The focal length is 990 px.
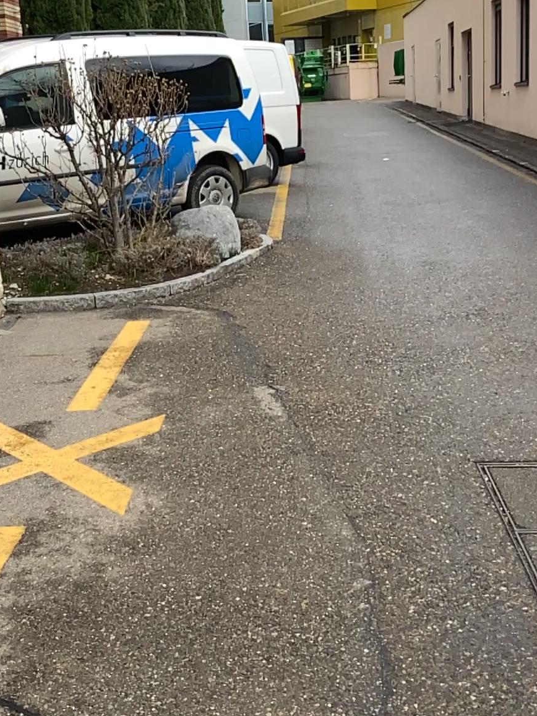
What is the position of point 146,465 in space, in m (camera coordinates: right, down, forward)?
(-0.49, 0.43, 3.96)

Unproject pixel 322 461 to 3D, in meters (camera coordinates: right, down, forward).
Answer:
(0.22, 0.41, 3.97)

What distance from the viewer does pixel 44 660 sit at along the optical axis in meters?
2.67

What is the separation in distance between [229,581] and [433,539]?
2.34 feet

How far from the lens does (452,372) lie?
4983mm

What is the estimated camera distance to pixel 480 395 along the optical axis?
4.64 m

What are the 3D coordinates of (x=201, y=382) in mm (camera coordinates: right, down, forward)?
(-334, 121, 4981)

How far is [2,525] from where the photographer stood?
3446 mm

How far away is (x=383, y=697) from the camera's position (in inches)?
98.2

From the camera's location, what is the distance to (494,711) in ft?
7.93

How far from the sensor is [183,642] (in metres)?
2.74

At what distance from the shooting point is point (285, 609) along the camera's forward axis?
9.50 feet

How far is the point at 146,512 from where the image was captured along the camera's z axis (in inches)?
140
